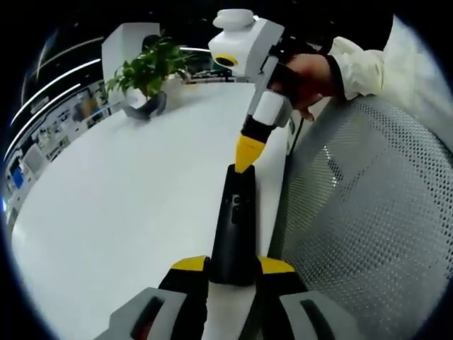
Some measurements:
To grasp the black remote, the gripper must open about 0.03 m.
From the lens, the white table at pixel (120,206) is about 0.17 m away.
The camera's distance to the potted plant comes out to 0.36 m.
The straight-line distance between the potted plant at pixel (148,68) and the white table is 0.51 m.
